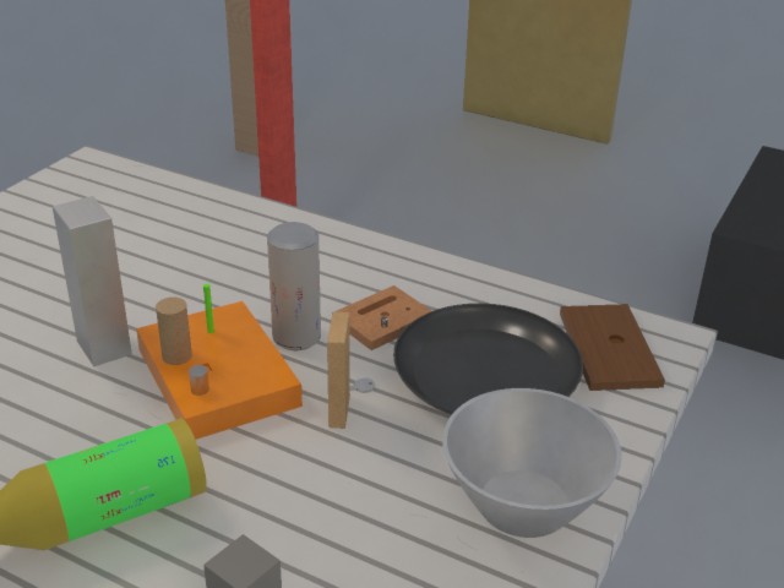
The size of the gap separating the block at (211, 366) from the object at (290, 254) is 1.4 cm.
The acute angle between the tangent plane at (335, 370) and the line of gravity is 0 deg.
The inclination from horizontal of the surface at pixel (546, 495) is 0 deg.
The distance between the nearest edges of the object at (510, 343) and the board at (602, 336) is 1.1 cm.
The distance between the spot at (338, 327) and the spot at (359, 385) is 11.1 cm.
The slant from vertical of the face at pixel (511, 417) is 26 deg.
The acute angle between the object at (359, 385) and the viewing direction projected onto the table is 75 deg.
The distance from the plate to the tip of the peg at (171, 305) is 6.3 cm.
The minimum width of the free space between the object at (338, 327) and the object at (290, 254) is 8.1 cm.
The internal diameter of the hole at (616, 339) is 1.6 cm.
